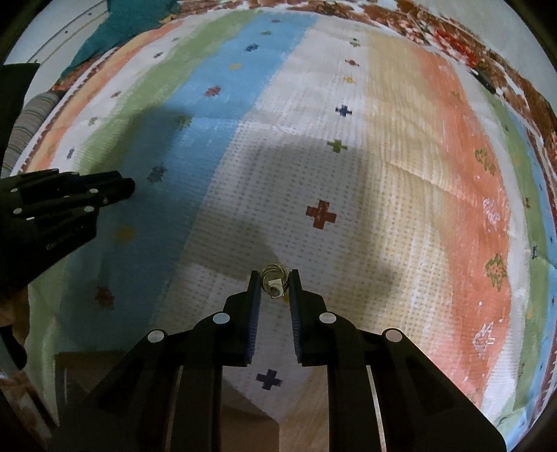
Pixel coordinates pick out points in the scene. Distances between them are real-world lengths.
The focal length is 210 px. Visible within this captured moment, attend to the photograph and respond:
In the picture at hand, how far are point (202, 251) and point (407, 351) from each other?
12.9cm

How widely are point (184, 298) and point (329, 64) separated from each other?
0.288 m

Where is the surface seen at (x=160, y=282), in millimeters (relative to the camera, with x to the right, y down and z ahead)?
(-83, 39, 132)

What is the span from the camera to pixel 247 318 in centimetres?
7.9

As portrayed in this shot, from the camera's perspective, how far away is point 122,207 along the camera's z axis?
0.493 feet

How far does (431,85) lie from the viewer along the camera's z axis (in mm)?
201

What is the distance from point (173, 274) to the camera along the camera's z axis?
13.4 cm

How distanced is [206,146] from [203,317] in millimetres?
133

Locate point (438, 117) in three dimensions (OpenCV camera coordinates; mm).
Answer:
(190, -130, 175)

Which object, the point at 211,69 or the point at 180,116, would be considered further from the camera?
the point at 211,69

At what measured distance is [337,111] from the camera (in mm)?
172

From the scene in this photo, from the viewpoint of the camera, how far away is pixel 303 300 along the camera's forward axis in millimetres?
92

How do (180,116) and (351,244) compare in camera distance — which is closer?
(351,244)

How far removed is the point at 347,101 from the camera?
177 mm

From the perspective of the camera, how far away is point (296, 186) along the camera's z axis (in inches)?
5.79

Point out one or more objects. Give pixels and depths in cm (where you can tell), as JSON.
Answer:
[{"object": "white stone", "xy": [274, 280], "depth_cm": 11.8}, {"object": "striped tablecloth", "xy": [313, 410]}]

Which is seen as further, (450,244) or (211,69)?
(211,69)

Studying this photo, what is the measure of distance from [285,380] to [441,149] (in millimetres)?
243
